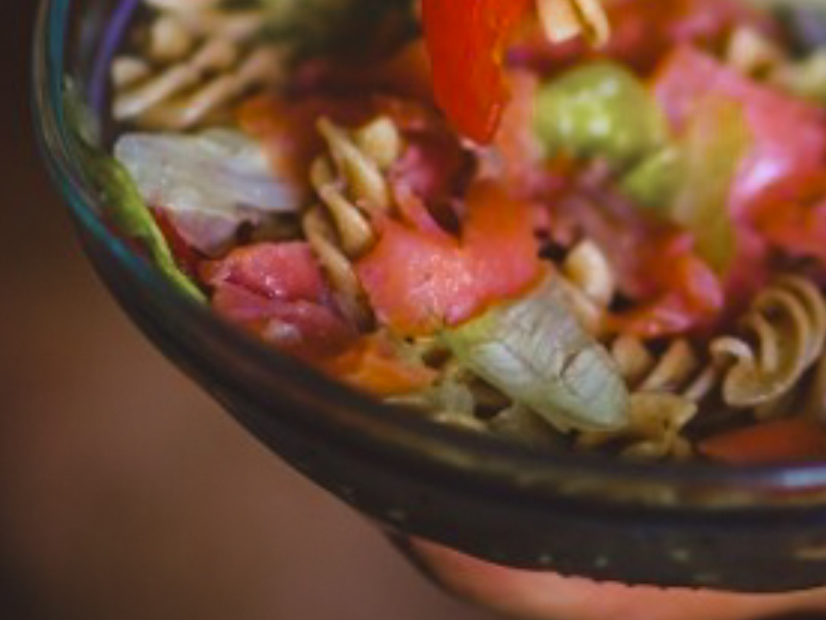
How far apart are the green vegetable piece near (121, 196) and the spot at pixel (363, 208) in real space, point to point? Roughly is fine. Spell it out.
Thirty-five millimetres.
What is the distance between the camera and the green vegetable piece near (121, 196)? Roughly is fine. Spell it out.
Four hundred eighteen millimetres.
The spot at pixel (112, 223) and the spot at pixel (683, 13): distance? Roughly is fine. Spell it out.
One hundred twelve millimetres.
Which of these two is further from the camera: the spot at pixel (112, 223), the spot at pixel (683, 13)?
The spot at pixel (683, 13).
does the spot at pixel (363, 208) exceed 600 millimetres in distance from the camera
Nope.
